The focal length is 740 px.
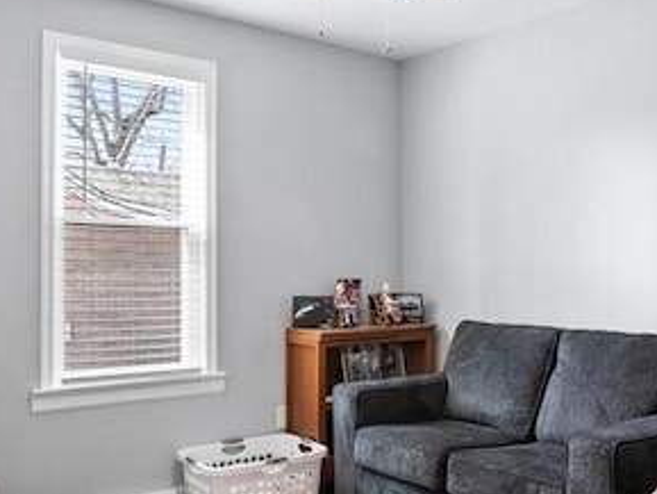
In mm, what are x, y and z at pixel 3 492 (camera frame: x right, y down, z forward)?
(-1454, 1106, 3364)

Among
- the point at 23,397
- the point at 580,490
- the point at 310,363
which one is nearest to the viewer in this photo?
the point at 580,490

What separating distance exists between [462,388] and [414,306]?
0.84m

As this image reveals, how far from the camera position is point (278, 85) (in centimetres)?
427

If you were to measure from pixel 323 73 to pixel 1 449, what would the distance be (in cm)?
266

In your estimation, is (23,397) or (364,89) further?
(364,89)

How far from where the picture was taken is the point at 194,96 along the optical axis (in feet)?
13.1

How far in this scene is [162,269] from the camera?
3.87 meters

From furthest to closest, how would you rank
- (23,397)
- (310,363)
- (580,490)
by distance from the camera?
(310,363), (23,397), (580,490)

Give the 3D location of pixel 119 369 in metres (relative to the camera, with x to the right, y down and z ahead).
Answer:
(-1.04, 0.62, 3.72)

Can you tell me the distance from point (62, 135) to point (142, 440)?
5.05 ft

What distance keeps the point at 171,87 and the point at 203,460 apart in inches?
76.5

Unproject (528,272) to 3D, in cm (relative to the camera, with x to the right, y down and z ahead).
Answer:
(110, 14, 399)

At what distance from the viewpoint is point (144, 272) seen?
3.82 m

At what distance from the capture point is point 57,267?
11.7 feet

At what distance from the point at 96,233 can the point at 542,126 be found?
2.37m

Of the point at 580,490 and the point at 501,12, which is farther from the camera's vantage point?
the point at 501,12

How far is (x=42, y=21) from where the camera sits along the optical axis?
3.54m

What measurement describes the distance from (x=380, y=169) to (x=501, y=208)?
2.95 feet

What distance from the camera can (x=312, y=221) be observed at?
4383 mm

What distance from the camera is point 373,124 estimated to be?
4.69 meters

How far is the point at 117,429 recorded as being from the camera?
3669mm

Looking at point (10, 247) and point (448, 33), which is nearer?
point (10, 247)
